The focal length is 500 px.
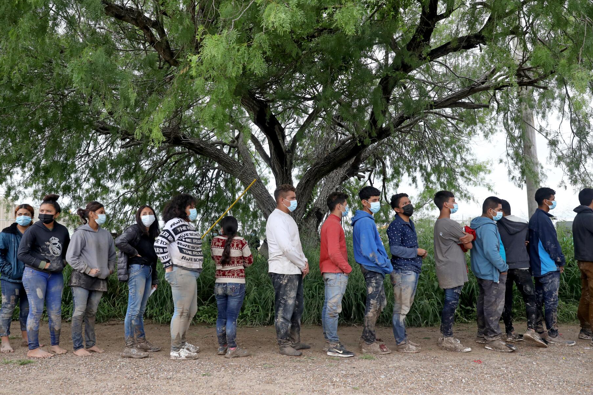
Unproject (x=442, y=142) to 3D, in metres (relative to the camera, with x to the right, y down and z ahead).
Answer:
(3.15, -1.19, 10.88)

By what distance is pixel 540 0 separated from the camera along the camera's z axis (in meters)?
5.18

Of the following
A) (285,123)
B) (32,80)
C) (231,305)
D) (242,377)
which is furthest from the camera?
(285,123)

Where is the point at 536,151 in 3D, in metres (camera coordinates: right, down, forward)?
(5.04, -0.96, 10.62)

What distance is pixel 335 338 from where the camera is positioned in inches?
200

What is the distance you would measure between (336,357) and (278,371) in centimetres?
77

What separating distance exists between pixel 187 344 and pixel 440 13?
532 centimetres

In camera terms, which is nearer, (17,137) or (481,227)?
(481,227)

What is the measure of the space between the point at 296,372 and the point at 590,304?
351cm

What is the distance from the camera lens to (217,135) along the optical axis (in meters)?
4.73

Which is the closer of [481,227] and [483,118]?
[481,227]

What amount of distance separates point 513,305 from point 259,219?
578 centimetres

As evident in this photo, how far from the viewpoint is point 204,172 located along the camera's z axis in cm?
1134

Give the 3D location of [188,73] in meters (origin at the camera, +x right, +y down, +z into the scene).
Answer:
(-1.08, -1.23, 4.95)

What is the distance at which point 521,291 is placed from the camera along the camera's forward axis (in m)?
5.64

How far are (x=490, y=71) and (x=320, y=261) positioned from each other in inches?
172

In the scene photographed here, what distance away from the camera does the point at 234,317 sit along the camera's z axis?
16.5 ft

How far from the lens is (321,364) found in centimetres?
468

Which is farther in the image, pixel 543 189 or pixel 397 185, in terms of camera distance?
pixel 397 185

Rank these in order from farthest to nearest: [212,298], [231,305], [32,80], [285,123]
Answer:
[285,123]
[212,298]
[32,80]
[231,305]

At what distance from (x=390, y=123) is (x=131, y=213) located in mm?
5893

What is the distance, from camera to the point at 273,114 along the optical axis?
8.47 meters

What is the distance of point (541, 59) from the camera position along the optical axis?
4.97 m
